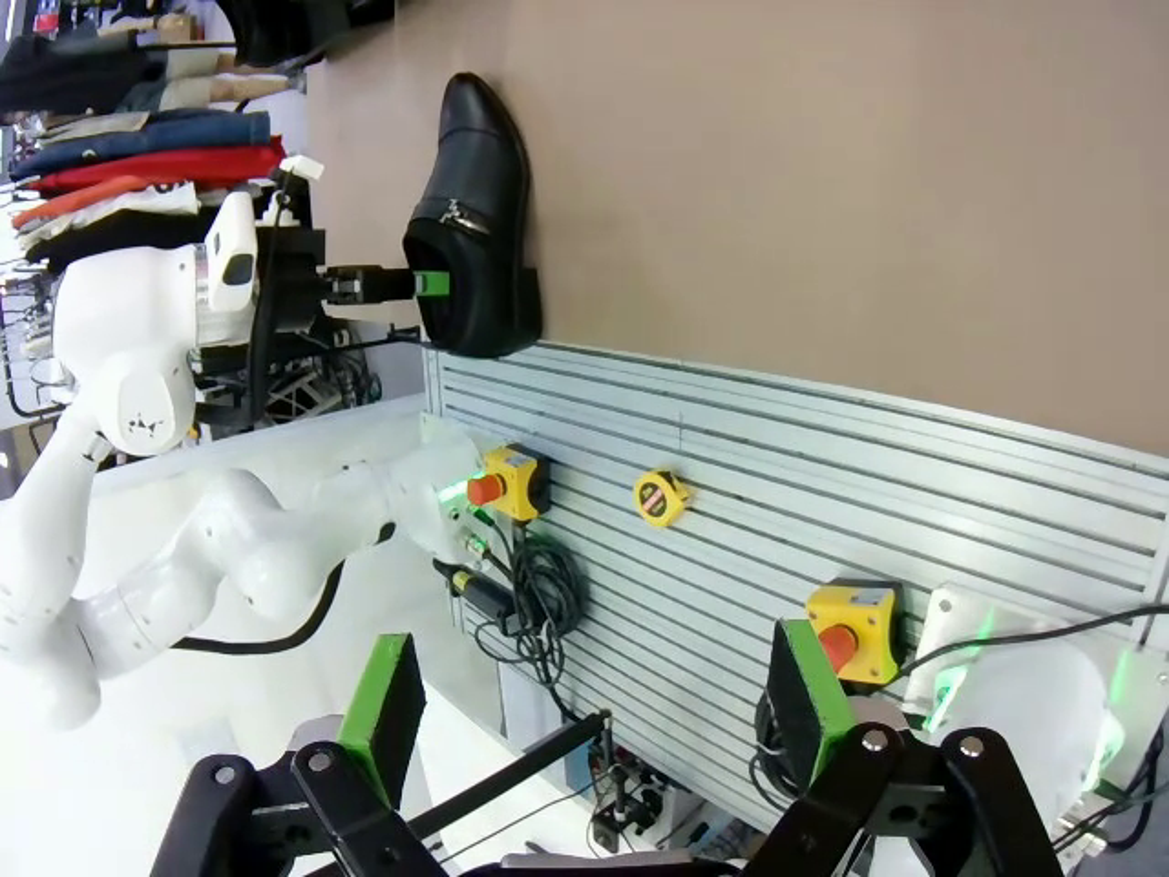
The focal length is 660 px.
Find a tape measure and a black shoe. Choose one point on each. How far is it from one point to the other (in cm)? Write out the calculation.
Tape measure: at (660, 494), depth ≈ 70.6 cm
Black shoe: at (464, 232), depth ≈ 52.8 cm
Difference across the image ≈ 29.2 cm
Depth difference = 70.6 − 52.8 = 17.8 cm
Total distance = √(difference across the image² + depth difference²) = √(29.2² + 17.8²) = 34.2 cm
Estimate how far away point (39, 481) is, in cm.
44.7
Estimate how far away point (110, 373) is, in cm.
42.5
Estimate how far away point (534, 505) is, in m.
0.864
